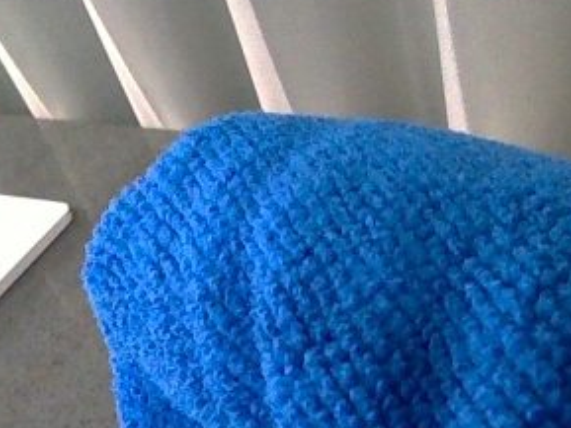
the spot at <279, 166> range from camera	3 inches
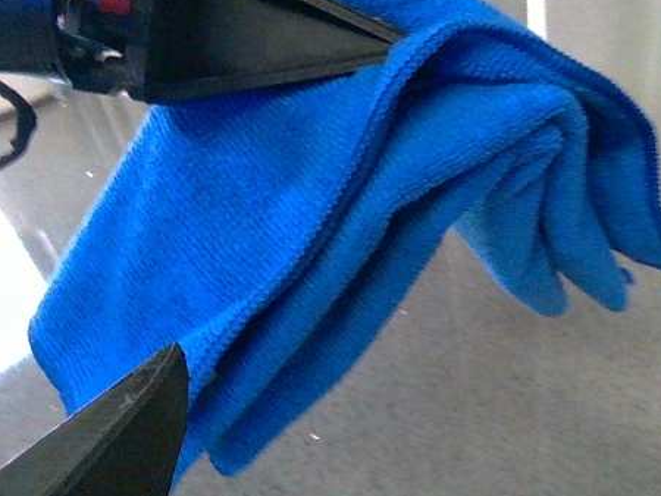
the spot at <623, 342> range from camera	19 inches
